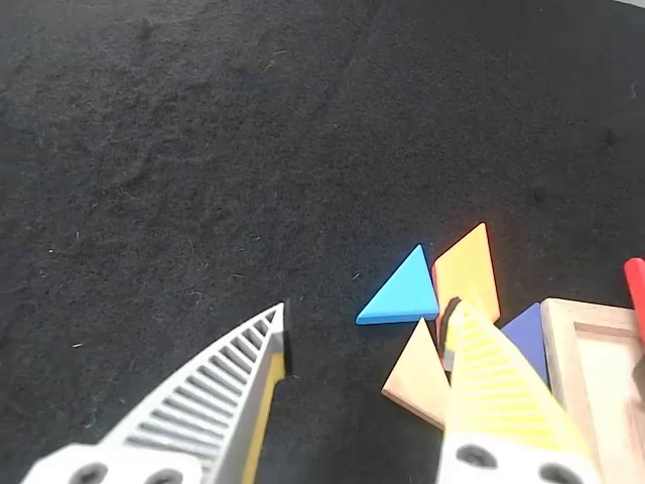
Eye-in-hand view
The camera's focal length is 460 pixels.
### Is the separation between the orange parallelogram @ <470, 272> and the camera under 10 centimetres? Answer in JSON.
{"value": false}

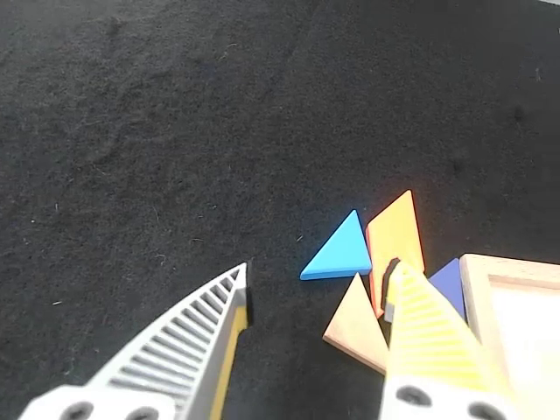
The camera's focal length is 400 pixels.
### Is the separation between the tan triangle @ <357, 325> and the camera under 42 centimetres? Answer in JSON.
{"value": true}

